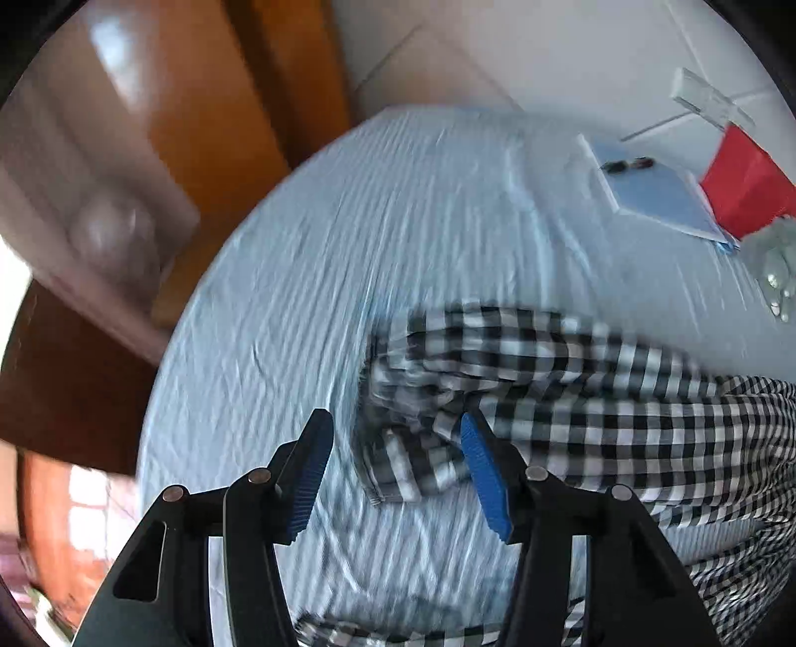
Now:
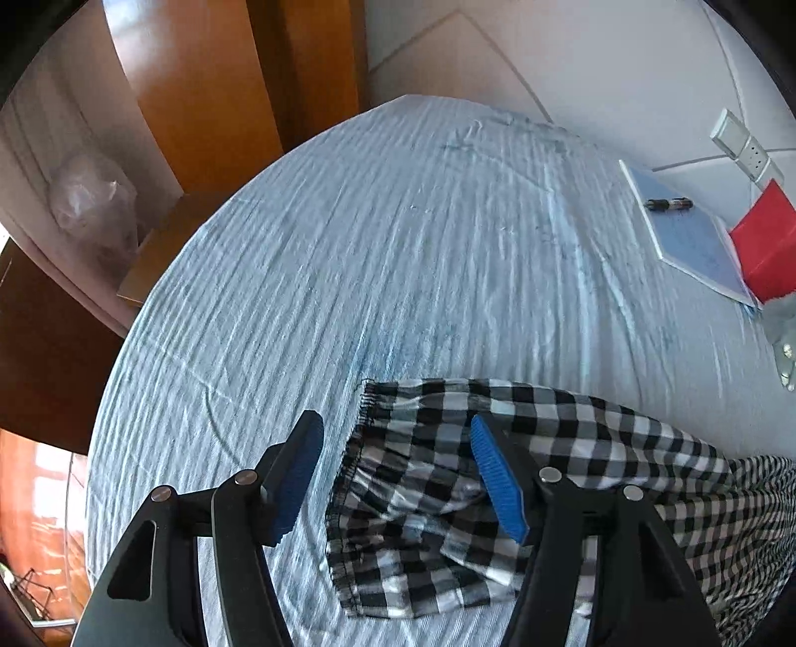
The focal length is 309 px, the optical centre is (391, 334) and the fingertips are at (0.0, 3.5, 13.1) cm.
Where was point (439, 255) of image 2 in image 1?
[420, 232]
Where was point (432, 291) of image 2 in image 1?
[416, 259]
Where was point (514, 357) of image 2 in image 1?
[483, 295]
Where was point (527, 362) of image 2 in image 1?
[494, 297]
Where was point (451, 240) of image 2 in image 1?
[429, 220]
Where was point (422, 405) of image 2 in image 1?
[410, 332]
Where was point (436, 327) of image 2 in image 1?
[420, 283]
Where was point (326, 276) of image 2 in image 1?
[337, 257]
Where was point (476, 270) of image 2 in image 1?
[449, 239]
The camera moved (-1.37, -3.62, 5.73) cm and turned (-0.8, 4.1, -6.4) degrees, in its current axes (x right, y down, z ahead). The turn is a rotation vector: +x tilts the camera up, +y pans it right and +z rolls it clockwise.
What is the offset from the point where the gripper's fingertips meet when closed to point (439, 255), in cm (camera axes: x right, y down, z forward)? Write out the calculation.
Same point in image 1: (420, 232)
Lens distortion: small
With the camera's turn undone = (420, 232) rotated by (0.8, -4.1, 6.4) degrees = (409, 230)
Disparity in x = 409 - 439 = -30 px
Pixels from centre = 409 - 391 = 18 px
Depth = (focal length * move right - pixels from centre * move ahead) / disparity = (309 * (-1.37) - 18 * 5.73) / (-30) = (-423.33 - 103.14) / (-30) = -526.47 / (-30) = 17.5 cm
Right of the camera = (x - centre x) * depth / focal length = (439 - 391) * 17.5 / 309 = 2.7 cm
Down from the camera = (y - centre y) * depth / focal length = (255 - 334) * 17.5 / 309 = -4.5 cm
From the fingertips = (right, down, depth) - fingertips = (2.7, -4.5, 17.5) - (0.0, 3.5, 13.1) = (2.7, -8.0, 4.4) cm
Would closing now pinch that exact spot? no
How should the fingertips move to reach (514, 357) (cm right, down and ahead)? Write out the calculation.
Same point in image 1: (483, 295)
Lens distortion: small
With the camera's turn undone = (483, 295) rotated by (0.8, -4.1, 6.4) degrees = (463, 301)
Disparity in y = 301 - 357 = -56 px
Pixels from centre = 301 - 334 = -33 px
Depth = (focal length * move down - pixels from centre * move ahead) / disparity = (309 * (-3.62) - (-33) * 5.73) / (-56) = (-1118.58 - (-189.09)) / (-56) = -929.49 / (-56) = 16.6 cm
Right of the camera ≈ 7.0 cm
Down from the camera ≈ 1.3 cm
From the fingertips = (right, down, depth) - fingertips = (7.0, 1.3, 16.6) - (0.0, 3.5, 13.1) = (7.0, -2.2, 3.5) cm
Would closing now pinch that exact spot? no
